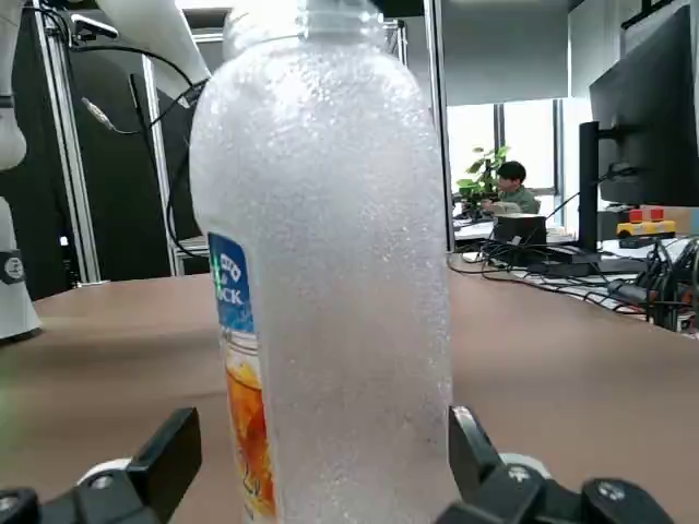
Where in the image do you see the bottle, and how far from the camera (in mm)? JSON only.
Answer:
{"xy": [329, 274], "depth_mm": 116}

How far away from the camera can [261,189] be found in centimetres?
11.1

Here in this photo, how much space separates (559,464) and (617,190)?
84.2 centimetres

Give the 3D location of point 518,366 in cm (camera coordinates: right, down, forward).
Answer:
(17.4, 10.7, 43.9)

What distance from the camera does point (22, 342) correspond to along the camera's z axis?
0.686 meters

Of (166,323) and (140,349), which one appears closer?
(140,349)

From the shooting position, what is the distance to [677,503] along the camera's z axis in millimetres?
235

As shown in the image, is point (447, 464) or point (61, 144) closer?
point (447, 464)

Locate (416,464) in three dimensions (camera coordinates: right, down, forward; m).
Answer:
(0.020, 0.062, 0.131)

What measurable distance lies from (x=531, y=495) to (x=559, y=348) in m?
0.439

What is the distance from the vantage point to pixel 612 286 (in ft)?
2.272

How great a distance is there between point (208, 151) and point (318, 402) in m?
0.078

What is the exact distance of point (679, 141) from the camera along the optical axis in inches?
27.22

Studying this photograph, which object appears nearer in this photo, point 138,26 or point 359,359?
point 359,359

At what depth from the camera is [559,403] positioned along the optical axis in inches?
13.99

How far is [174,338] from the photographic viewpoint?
2.096ft

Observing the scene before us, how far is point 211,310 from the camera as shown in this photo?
0.808m

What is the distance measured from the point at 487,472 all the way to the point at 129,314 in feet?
2.845
